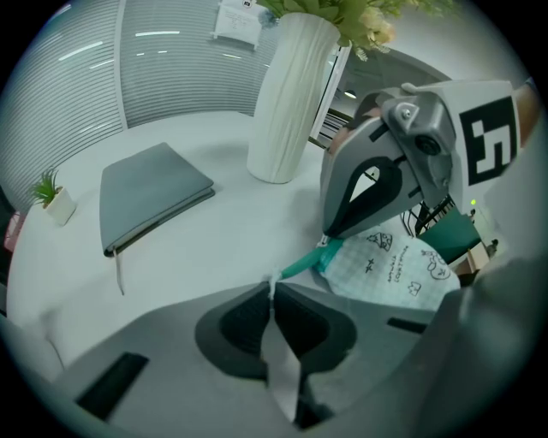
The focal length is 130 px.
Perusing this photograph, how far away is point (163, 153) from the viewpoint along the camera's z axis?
18.1 centimetres

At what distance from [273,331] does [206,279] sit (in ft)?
0.234

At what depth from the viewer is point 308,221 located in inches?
6.76

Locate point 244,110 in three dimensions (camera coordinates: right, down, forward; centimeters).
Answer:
(-22.4, -86.0, 83.2)

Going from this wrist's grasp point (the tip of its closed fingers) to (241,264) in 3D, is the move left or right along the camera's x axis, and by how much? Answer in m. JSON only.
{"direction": "left", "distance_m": 0.037}

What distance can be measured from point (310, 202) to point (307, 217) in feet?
0.118

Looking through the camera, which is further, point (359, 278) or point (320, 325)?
point (359, 278)

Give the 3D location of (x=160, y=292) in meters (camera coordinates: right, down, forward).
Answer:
(-0.095, 0.062, 0.080)

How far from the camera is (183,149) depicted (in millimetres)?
224

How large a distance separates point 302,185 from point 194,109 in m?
0.928

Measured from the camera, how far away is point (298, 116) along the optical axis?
0.440 ft

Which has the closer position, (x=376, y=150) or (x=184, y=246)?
(x=376, y=150)

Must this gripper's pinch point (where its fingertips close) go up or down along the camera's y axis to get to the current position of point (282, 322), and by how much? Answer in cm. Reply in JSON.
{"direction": "down", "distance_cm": 3.0}

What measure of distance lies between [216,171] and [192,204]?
81 millimetres

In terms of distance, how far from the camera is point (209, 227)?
0.131 metres

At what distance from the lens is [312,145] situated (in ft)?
1.392

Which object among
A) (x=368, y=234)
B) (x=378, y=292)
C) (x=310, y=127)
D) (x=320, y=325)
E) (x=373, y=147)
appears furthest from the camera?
(x=310, y=127)

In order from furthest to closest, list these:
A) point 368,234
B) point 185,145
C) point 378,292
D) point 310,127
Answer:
point 185,145 → point 310,127 → point 368,234 → point 378,292

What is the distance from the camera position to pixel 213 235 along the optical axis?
0.416 feet

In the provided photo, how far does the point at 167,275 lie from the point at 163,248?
0.029 m

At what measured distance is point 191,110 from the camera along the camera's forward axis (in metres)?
0.594

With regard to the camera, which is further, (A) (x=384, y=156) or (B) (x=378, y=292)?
(B) (x=378, y=292)

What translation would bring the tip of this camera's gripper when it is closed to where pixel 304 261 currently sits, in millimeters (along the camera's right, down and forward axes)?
(22, -13, 7)

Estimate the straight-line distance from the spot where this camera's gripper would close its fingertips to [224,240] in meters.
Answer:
0.067

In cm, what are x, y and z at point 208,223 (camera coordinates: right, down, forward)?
(-7.1, 0.5, 13.4)

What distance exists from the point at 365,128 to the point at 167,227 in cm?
19.8

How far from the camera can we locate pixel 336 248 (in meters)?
0.122
